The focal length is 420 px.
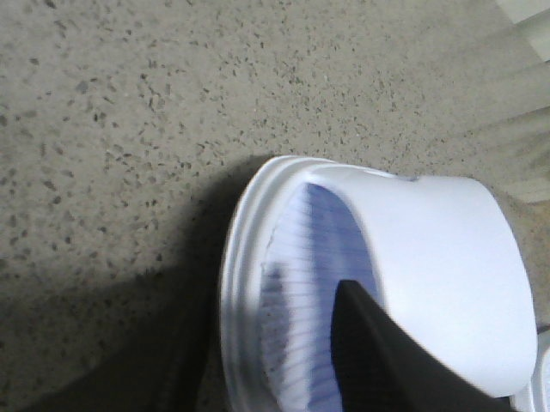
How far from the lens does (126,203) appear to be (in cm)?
12.5

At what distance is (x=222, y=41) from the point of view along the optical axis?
0.167 metres

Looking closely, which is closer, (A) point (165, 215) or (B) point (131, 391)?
(B) point (131, 391)

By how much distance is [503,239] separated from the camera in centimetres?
17.4

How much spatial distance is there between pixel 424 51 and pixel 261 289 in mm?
259

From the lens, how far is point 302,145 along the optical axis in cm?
18.8

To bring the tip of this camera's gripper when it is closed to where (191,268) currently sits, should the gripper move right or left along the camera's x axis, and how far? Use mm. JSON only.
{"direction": "left", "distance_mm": 27}

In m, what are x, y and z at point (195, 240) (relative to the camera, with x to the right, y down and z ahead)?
(-0.026, 0.017, 0.139)

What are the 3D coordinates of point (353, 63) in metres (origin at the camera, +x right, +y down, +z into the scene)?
(0.043, -0.070, 0.235)

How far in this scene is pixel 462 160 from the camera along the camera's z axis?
31.8cm

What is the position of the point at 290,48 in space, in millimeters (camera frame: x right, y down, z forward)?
(7, -65, 197)

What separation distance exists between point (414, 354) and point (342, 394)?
0.105 feet

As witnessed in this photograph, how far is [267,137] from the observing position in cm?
17.3

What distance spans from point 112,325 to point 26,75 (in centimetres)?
7.1

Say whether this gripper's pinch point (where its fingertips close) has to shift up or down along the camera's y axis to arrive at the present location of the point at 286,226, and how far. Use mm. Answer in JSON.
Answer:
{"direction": "up", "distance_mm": 21}

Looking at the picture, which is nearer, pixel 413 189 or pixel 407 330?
pixel 407 330

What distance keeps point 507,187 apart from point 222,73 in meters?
0.315

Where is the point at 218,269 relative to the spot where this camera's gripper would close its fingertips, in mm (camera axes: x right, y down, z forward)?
(-19, -6, 27)

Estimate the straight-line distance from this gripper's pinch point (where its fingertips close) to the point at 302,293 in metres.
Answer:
0.020

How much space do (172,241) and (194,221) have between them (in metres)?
0.011

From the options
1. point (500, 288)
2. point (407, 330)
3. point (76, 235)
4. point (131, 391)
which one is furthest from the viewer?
point (500, 288)

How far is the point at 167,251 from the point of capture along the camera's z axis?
0.131 metres

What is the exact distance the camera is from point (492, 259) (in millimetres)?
166

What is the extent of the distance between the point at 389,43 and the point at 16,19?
21.7cm

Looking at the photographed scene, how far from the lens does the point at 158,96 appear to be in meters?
0.141

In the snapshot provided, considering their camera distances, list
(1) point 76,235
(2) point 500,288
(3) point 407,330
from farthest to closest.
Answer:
1. (2) point 500,288
2. (3) point 407,330
3. (1) point 76,235

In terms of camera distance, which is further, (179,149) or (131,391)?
(179,149)
